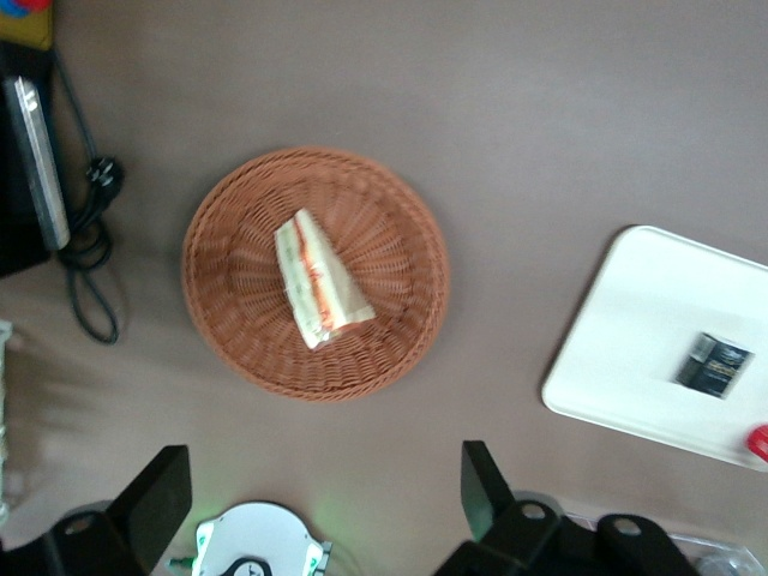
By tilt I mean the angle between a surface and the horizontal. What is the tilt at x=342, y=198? approx. 2 degrees
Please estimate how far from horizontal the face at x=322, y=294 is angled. approx. 43 degrees
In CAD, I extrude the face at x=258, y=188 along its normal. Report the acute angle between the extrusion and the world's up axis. approx. 58 degrees
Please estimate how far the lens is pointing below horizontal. approx. 71 degrees
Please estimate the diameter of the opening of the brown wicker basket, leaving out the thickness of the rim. approx. 11 inches
